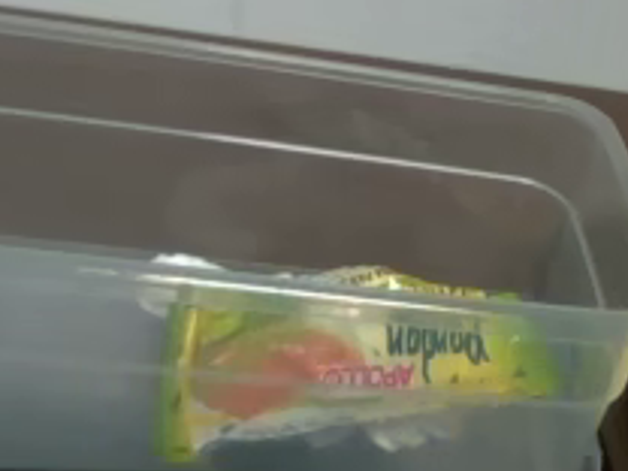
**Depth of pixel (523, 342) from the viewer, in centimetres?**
23.9 cm or so.

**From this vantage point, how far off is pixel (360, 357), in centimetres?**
Estimated at 24.5 cm.

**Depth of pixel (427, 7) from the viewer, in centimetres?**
About 57.9 cm from the camera.

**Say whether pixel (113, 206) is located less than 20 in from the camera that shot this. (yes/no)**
yes

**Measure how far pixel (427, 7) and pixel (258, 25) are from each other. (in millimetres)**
My estimate is 101 mm.

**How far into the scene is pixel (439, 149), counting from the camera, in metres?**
It's about 0.345 m away.

